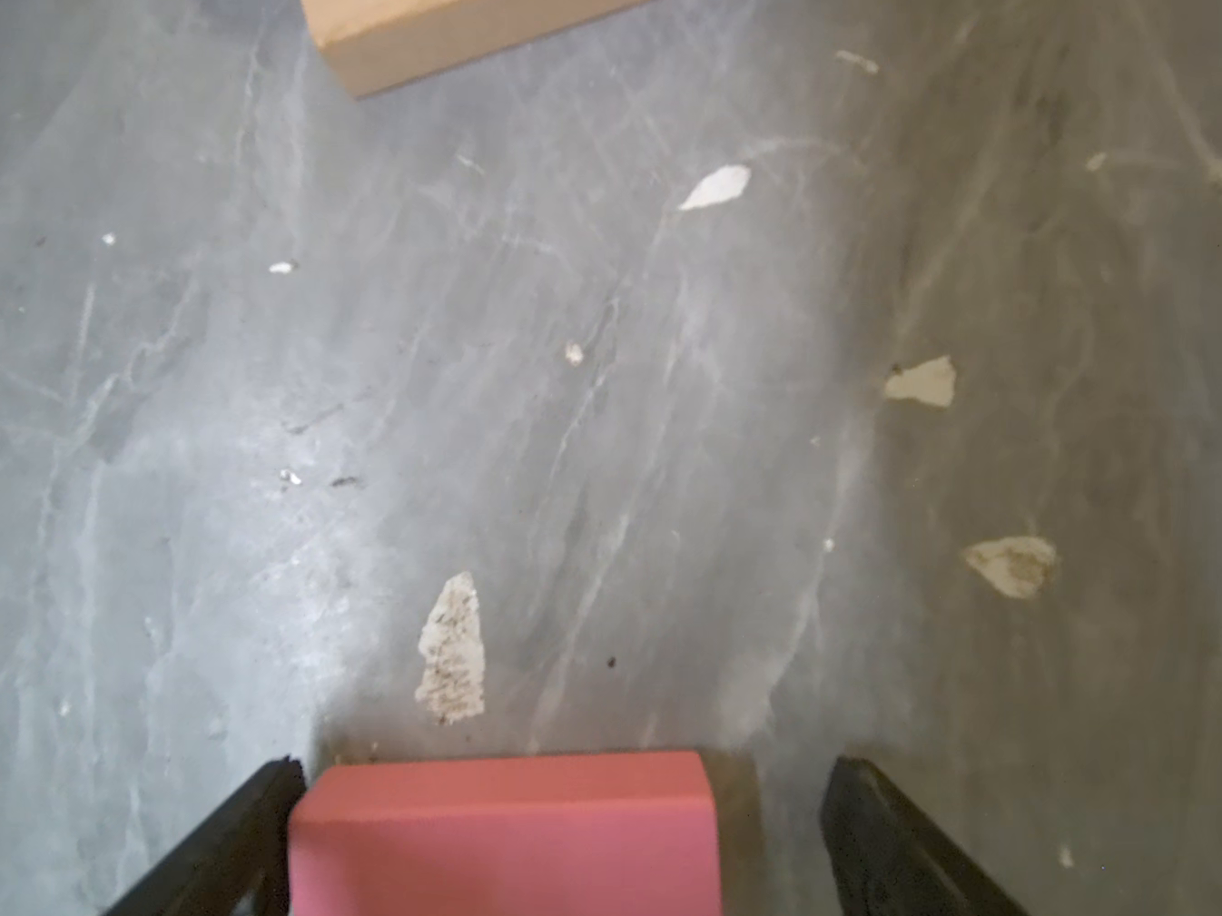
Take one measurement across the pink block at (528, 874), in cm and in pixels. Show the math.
True size: about 5.8 cm
Edge pixels: (290, 882), (718, 868)
Size in the image = sqrt((718 - 290)^2 + (882 - 868)^2) = 428 px
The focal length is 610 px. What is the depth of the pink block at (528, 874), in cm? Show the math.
Depth = focal length * true size / size in the image = 610 * 5.8 / 428 = 8.3 cm
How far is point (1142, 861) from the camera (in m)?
0.091
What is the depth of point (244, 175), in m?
0.100
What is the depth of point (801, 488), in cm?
9.4
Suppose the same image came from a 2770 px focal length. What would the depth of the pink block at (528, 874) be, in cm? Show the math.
Depth = focal length * true size / size in the image = 2770 * 5.8 / 428 = 37.5 cm
